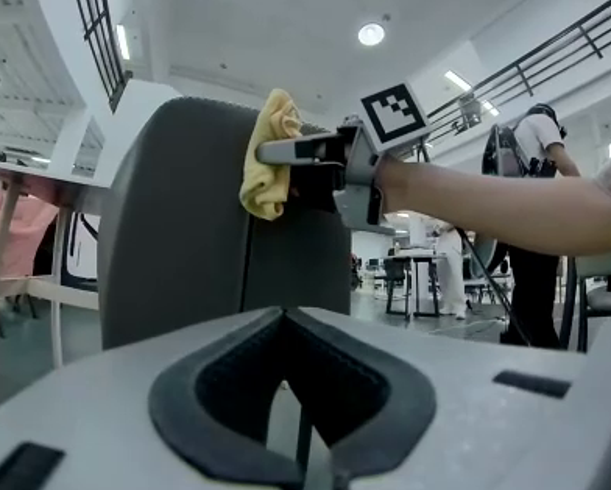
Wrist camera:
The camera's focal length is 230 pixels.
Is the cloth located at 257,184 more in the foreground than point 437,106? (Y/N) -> Y
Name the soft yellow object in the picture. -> A yellow cloth
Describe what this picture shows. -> In a large bright indoor space, a person's arm with a gripper device bearing a black-and-white square marker holds a yellow cloth against a dark grey chair back, with other people and desks in the background.
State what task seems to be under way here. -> Someone seems to be wiping a dark grey chair back using a hand-held gripper.
